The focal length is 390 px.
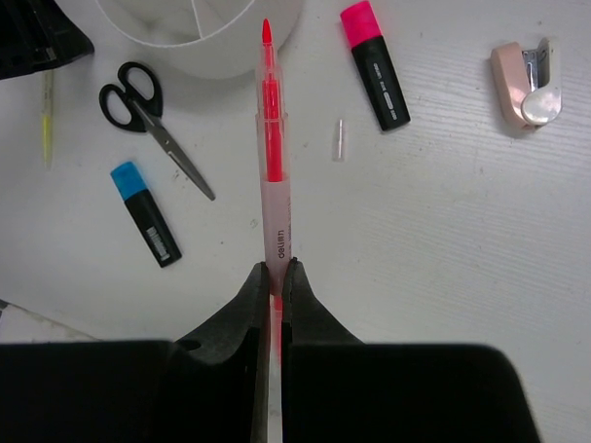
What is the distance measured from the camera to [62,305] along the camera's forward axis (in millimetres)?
398

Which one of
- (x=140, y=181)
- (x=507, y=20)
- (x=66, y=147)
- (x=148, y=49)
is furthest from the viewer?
(x=66, y=147)

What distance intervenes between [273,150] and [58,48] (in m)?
0.29

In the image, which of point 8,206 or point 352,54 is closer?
point 352,54

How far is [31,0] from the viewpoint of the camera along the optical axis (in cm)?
28.8

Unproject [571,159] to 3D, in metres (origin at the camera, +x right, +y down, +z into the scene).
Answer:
(0.211, -0.048, 0.292)

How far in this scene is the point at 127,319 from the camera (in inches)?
15.01

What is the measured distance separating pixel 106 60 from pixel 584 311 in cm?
47.7

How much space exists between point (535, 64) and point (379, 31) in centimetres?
11.9

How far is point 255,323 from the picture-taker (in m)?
0.09

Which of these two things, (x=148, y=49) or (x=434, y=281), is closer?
(x=148, y=49)

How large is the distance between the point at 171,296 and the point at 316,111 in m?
0.22

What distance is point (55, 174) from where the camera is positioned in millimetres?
396

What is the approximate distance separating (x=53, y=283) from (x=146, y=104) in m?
0.21

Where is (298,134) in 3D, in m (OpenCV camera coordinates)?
(0.003, -0.076, 0.338)

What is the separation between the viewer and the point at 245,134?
349mm

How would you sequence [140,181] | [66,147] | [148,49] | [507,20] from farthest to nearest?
[66,147]
[140,181]
[507,20]
[148,49]

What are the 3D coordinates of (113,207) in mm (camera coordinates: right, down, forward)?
(-182, -14, 381)

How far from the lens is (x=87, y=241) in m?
0.39

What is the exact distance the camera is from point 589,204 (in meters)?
0.29

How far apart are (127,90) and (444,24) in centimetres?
29.1

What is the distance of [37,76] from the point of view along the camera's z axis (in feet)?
1.30
